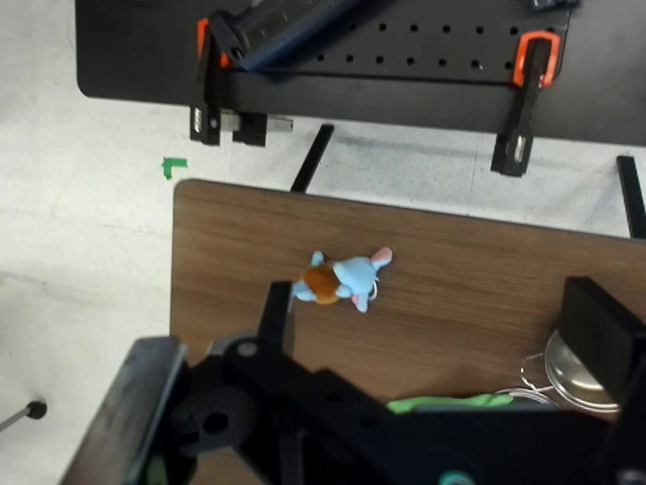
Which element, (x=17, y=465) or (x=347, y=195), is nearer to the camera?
(x=347, y=195)

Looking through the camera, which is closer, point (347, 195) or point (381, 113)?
point (381, 113)

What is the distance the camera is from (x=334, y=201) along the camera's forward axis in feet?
1.721

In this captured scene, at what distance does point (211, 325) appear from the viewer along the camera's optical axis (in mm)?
605

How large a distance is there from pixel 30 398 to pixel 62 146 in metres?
0.912

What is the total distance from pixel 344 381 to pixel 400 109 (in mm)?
392

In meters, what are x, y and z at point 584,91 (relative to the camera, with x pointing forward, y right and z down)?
(0.416, 0.226, -0.131)

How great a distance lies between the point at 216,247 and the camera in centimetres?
57.8

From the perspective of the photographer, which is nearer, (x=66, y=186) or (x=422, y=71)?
(x=422, y=71)

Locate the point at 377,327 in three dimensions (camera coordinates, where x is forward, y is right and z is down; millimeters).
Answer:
(540, 60, 93)

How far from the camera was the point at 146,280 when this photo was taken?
5.001 ft

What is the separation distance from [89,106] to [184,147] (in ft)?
1.013

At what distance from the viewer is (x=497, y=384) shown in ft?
1.672

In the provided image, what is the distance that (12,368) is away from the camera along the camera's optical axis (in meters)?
1.768

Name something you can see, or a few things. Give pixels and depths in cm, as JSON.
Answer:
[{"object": "table", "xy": [468, 269], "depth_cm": 49.6}, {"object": "pot", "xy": [575, 378], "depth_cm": 47.3}]

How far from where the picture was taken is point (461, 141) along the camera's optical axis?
1.178 metres

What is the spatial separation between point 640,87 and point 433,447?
445mm

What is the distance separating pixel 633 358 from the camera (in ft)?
0.395
